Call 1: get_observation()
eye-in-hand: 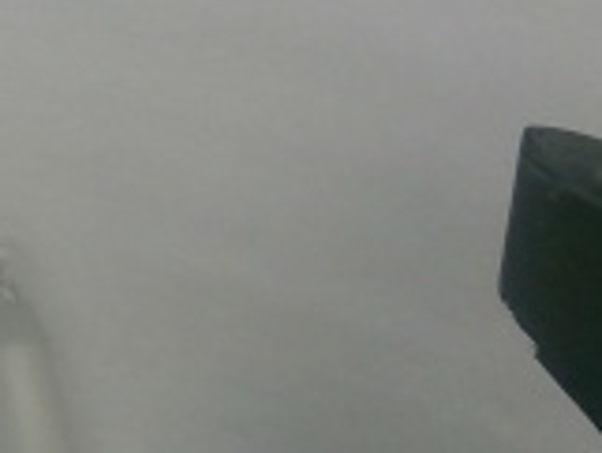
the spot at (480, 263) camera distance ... 16.2 cm
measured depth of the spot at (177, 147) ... 17.0 cm
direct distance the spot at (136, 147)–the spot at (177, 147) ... 0.9 cm
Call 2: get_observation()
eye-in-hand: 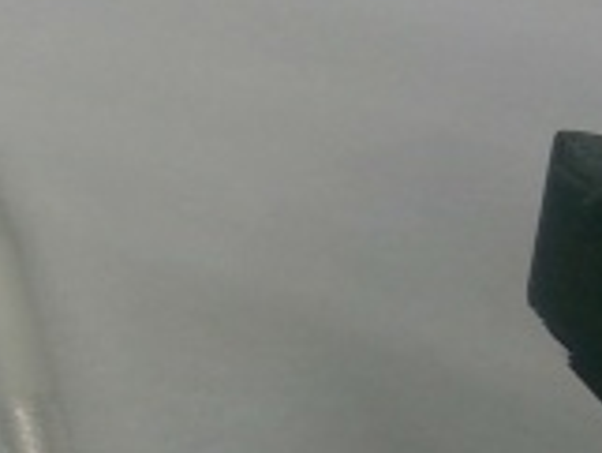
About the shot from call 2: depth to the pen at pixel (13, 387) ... 13.0 cm
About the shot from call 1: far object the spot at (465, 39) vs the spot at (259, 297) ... the spot at (465, 39)
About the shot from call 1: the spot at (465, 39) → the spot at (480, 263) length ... 5.6 cm
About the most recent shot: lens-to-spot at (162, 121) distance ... 15.8 cm
